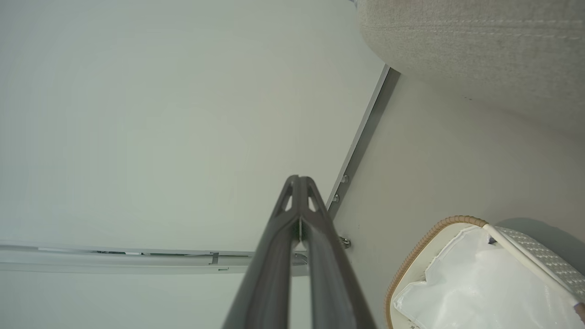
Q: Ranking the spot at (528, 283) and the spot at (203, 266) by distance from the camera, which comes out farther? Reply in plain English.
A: The spot at (203, 266).
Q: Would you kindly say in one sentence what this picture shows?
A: The picture shows a gripper in front of pale panels with metal strips, next to a beige fabric item and a lined, woven-looking container.
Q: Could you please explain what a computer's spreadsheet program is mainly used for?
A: It is mainly used to organise data in rows and columns and to do calculations with it.
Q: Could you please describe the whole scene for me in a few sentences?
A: A grey gripper points into the view, with large plain pale panels and thin metal strips on the left. On the right is a light grey surface, with a beige fabric item with stitching at the top and a woven-looking container with a white lining at the bottom.
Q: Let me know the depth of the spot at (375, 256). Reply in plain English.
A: About 65.5 centimetres.
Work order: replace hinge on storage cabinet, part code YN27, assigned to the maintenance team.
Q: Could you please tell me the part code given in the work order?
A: Part code YN27
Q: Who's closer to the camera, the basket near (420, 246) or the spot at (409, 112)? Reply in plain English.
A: It's the basket near (420, 246).
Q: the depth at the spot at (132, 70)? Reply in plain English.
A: About 53.6 centimetres from the camera.
